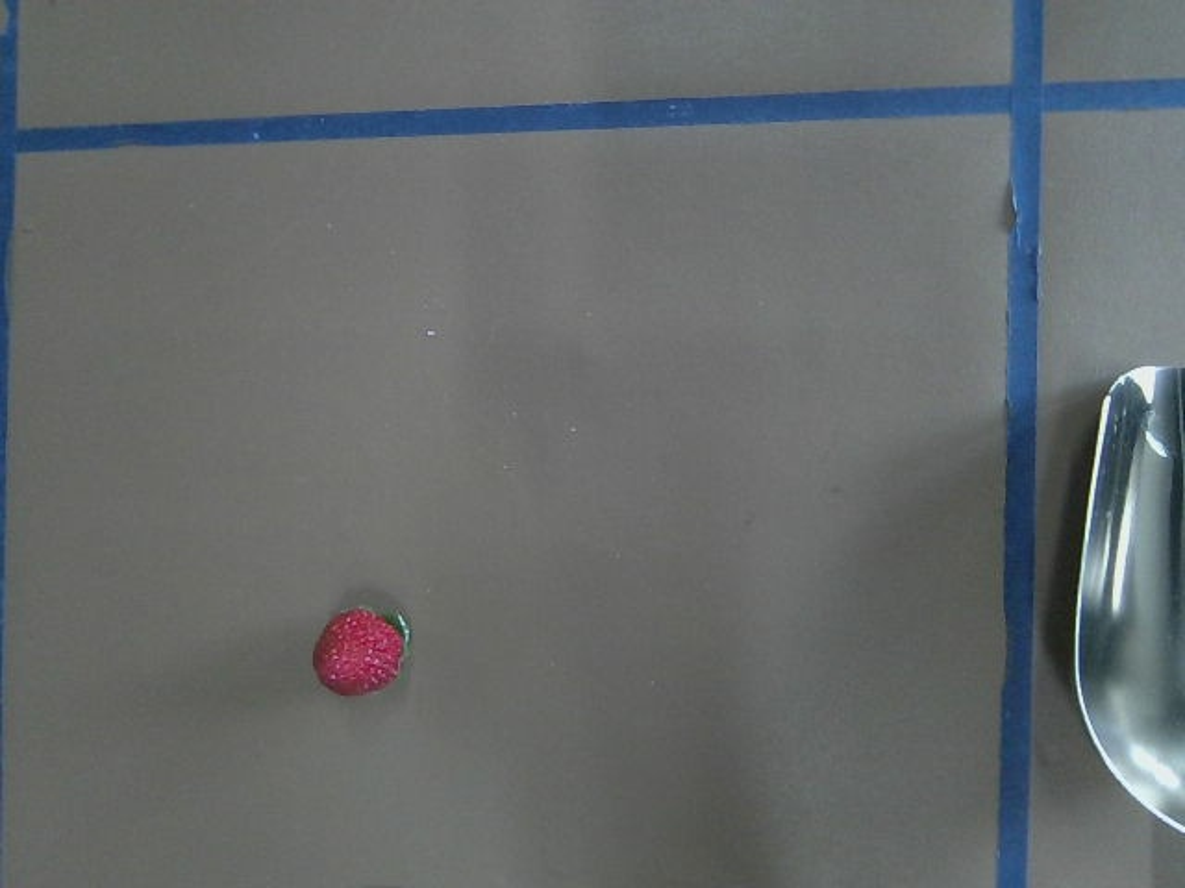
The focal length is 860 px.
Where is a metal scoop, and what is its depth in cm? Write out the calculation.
Location: (1130, 639)
Endpoints: (1130, 372), (1130, 790)
Span in the image = 790 - 372 = 418 px
Actual span ≈ 13.3 cm
Distance = focal length · actual span / span in the image = 860 · 13.3 / 418 = 27.4 cm
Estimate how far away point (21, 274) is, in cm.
35.3
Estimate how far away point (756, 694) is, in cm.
31.1
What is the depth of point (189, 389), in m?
0.342
